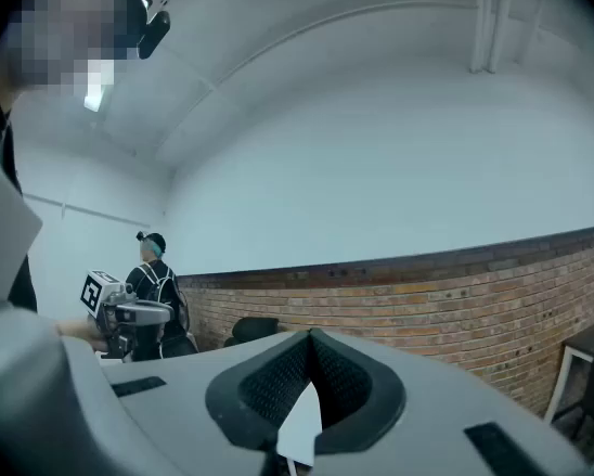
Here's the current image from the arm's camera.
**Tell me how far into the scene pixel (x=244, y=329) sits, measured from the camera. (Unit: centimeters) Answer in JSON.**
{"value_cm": 96.1}

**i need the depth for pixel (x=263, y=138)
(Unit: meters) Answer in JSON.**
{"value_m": 1.344}

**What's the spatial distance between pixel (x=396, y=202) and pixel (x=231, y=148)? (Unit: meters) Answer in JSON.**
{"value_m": 1.641}

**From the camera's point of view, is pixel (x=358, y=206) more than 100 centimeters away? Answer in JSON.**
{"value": false}

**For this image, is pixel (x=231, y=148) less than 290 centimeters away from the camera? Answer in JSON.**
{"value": true}

